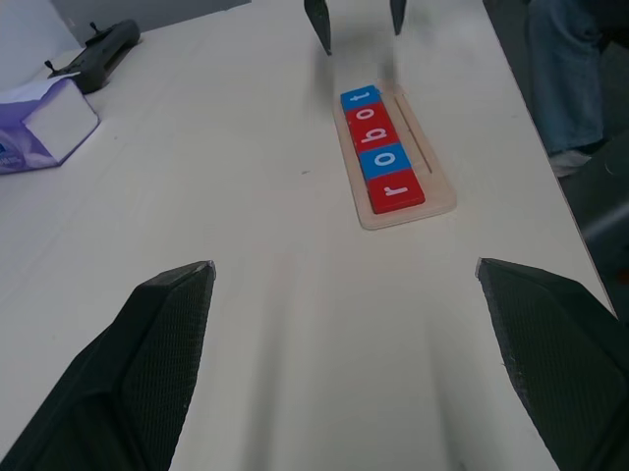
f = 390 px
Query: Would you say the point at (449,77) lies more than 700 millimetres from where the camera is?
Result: No
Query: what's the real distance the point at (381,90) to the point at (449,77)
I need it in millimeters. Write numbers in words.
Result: Sixty-five millimetres
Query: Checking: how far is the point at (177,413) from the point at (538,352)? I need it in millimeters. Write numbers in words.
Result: Seventy-two millimetres
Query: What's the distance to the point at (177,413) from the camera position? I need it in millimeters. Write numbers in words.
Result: Seventy-five millimetres
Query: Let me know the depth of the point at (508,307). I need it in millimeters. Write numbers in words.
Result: Eighty-nine millimetres
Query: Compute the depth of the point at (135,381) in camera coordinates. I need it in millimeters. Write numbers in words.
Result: Sixty-one millimetres
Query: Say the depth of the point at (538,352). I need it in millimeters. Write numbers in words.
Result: Seventy-seven millimetres
